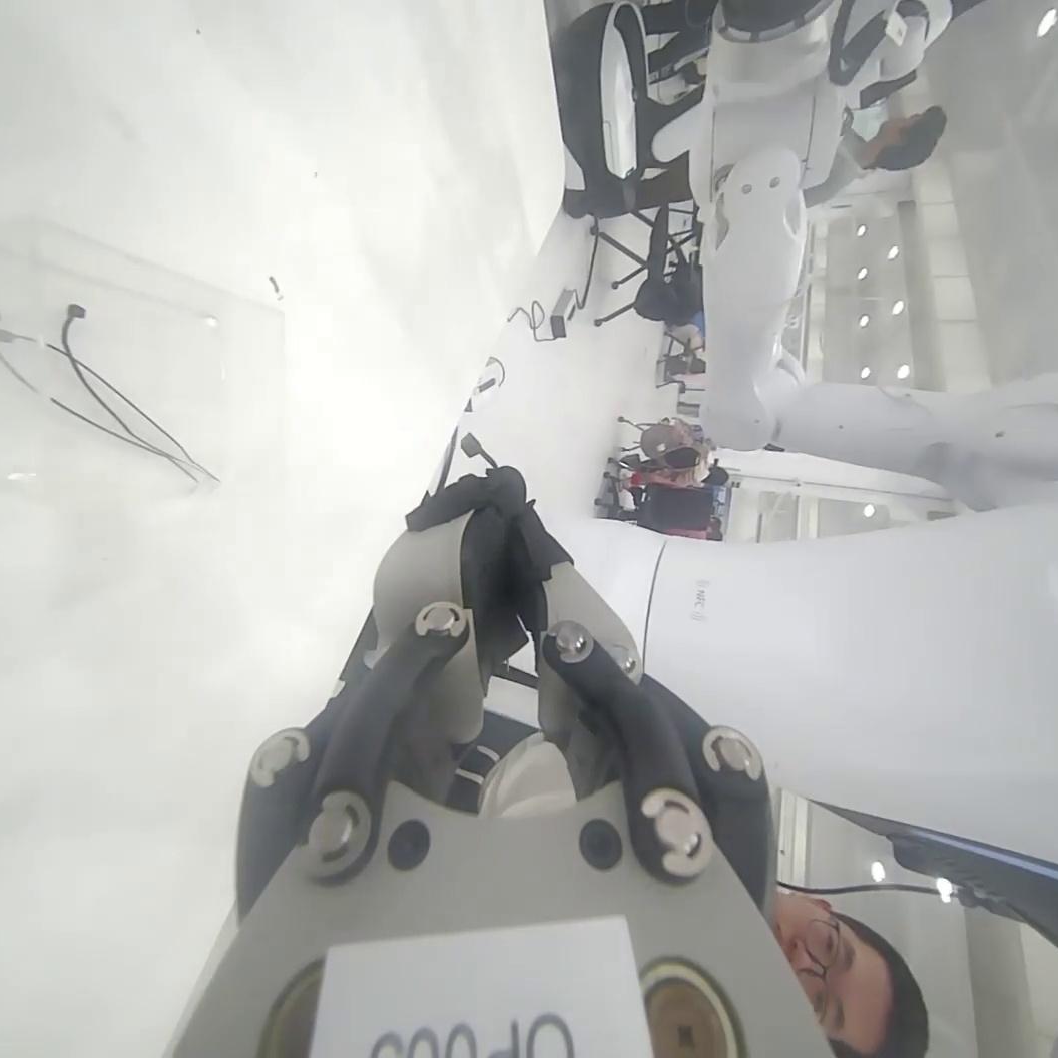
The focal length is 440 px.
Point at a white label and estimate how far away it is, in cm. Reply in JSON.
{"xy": [556, 990], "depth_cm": 4.7}
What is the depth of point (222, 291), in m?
0.233
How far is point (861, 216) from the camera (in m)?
4.491
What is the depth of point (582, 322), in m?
2.815
